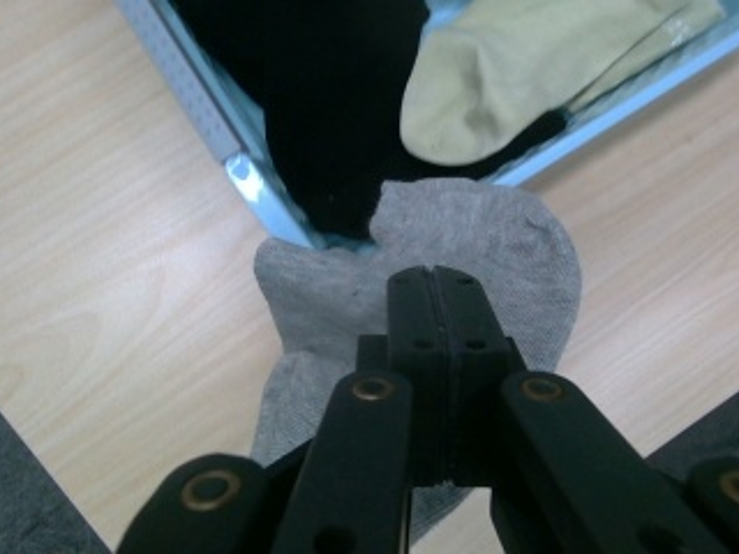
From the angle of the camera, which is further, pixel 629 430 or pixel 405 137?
pixel 629 430

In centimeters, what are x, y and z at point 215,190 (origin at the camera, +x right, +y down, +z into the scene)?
(-8.1, -4.6, 26.7)

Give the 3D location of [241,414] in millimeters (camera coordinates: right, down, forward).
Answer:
(-70, 75, 275)

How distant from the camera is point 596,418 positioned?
6.4 centimetres

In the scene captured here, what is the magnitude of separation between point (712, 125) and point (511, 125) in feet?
0.495

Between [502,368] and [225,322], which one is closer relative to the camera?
[502,368]

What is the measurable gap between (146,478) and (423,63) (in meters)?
0.267

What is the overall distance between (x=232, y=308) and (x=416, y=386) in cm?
20.7

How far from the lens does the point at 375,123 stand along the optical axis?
0.860 ft

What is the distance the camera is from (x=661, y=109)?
0.935 ft

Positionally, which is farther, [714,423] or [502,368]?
[714,423]

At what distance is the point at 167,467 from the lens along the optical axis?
0.895 feet

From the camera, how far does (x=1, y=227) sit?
25.8 centimetres

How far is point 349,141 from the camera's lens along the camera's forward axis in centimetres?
26.1

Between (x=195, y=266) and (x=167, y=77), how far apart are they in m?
0.109

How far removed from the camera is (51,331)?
0.865 ft

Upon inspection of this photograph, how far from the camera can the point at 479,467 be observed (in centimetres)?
8.2
